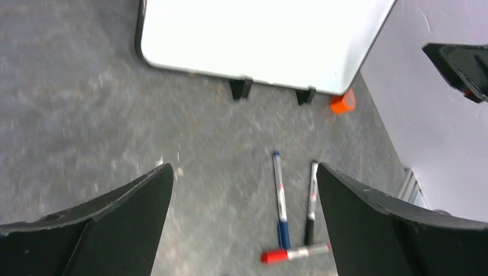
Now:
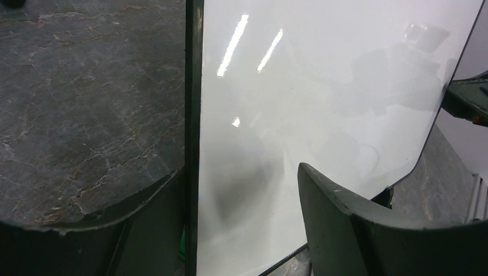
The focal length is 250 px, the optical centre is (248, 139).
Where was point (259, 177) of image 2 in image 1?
out of view
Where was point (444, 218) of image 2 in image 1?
hidden
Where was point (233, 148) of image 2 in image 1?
out of view
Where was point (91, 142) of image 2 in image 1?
out of view
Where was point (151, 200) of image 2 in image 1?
on the gripper
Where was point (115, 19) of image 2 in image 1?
out of view
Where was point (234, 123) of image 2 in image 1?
out of view
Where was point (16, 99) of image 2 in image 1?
out of view
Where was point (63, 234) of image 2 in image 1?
on the gripper
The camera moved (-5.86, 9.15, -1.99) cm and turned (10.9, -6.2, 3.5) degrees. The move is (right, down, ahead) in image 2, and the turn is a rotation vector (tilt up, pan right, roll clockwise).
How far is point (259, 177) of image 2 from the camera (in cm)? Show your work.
Same point in image 1: out of view, so can't triangulate
Depth ≈ 13.9 cm
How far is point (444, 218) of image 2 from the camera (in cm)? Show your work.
Same point in image 1: hidden, so can't triangulate
Depth ≈ 46.3 cm
